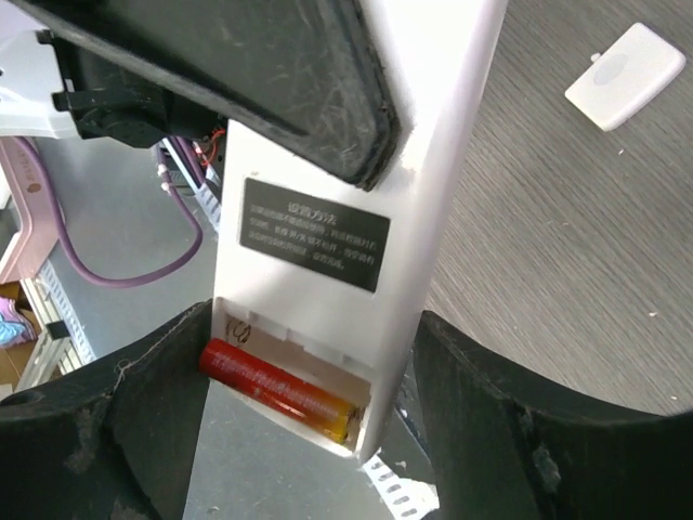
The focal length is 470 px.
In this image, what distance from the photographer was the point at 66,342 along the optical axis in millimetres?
694

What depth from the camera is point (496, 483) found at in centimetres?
8.0

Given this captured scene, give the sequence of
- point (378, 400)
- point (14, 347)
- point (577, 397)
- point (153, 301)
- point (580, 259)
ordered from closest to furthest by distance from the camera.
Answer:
point (577, 397)
point (378, 400)
point (580, 259)
point (153, 301)
point (14, 347)

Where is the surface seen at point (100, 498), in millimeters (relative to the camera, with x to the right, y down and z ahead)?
(-38, 37, 70)

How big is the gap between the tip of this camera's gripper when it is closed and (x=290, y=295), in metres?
0.040

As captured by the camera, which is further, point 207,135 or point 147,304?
point 147,304

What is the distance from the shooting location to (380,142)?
0.276 feet

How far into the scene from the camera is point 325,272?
10.4 cm

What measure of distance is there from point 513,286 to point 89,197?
547 millimetres

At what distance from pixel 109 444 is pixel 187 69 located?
0.070 meters

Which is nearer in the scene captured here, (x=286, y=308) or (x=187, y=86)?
(x=187, y=86)

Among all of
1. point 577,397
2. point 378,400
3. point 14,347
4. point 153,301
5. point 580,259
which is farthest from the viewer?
point 14,347

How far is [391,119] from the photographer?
85 mm

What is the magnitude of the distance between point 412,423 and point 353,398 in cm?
28.3

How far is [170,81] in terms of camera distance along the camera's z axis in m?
0.089

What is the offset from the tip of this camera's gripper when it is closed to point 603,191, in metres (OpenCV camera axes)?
(0.161, -0.058, 0.132)

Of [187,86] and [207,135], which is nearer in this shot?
[187,86]

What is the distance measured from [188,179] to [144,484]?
442 mm

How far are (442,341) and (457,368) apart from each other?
1.3cm

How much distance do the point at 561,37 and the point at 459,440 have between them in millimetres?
270

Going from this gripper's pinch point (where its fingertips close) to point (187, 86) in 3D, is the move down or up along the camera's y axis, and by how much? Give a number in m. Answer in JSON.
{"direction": "up", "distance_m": 0.051}

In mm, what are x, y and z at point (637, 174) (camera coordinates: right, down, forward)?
(164, -48, 271)

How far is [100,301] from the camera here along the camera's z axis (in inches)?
24.58

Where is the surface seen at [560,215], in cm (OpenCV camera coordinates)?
(13.2, -2.8, 29.6)

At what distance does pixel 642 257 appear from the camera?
0.276 metres

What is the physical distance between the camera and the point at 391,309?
0.101 meters

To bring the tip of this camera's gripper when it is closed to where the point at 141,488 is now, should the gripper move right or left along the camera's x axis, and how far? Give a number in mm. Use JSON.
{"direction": "left", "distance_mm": 28}
